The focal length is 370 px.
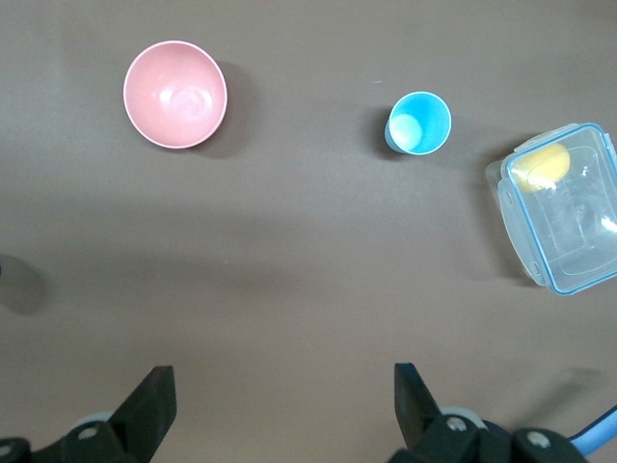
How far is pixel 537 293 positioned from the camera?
0.56m

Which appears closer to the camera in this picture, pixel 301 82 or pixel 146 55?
pixel 146 55

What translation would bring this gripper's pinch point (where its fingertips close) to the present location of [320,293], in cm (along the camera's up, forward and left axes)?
(-3.1, 39.5, -2.5)

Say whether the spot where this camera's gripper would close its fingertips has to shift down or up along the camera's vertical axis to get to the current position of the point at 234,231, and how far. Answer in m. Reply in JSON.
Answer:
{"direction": "up", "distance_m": 0.063}

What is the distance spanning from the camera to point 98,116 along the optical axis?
0.53 m

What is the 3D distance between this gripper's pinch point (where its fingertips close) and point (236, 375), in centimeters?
45.4

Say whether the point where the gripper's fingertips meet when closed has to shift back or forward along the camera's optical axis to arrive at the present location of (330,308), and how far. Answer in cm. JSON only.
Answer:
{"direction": "forward", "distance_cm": 39.7}

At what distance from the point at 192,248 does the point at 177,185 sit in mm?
94

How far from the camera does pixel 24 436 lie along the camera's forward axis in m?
0.59

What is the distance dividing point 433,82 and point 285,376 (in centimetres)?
48.5

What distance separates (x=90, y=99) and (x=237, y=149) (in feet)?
0.73

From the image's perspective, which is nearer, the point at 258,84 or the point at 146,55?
the point at 146,55

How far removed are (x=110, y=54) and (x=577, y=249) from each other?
0.69 metres

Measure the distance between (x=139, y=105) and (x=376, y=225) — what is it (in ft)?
1.19

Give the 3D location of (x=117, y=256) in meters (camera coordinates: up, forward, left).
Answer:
(-0.034, 0.554, 0.289)

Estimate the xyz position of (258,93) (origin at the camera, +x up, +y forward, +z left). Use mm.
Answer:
(197, 524, 73)

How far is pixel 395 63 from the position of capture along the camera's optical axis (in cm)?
51.8

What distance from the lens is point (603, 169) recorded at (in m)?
0.47

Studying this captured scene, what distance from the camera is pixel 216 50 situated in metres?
0.52

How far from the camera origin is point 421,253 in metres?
0.55

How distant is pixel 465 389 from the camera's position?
22.67 inches

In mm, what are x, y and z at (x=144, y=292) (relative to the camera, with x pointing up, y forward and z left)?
(-90, 560, 252)

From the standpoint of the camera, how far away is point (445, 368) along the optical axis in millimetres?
572

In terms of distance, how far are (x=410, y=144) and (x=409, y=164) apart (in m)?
0.03
